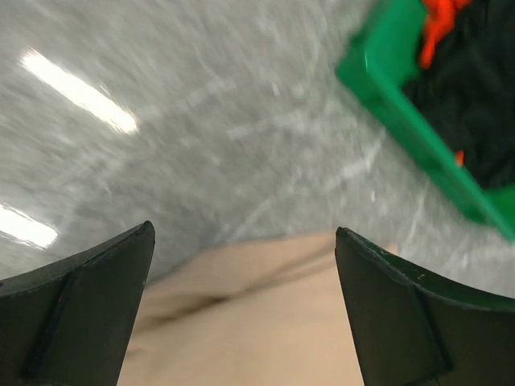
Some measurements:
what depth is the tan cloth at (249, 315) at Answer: The tan cloth sits 329 mm from the camera.
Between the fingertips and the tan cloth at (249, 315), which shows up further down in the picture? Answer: The tan cloth at (249, 315) is further down in the picture.
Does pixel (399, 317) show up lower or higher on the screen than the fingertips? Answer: Pixel (399, 317) is lower in the picture.
